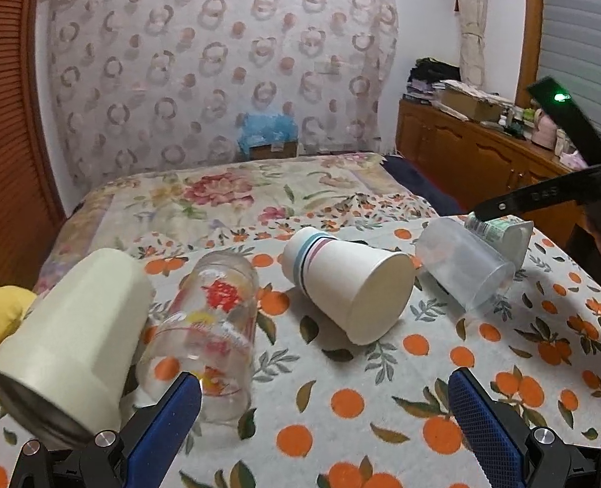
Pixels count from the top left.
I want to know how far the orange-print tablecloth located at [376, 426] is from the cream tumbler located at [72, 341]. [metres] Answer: 0.18 m.
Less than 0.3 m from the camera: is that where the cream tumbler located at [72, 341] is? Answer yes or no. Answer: Yes.
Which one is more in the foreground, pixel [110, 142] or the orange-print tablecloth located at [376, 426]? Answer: The orange-print tablecloth located at [376, 426].
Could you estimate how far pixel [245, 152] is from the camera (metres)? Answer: 1.84 m.
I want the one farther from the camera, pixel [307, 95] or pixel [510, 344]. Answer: Pixel [307, 95].
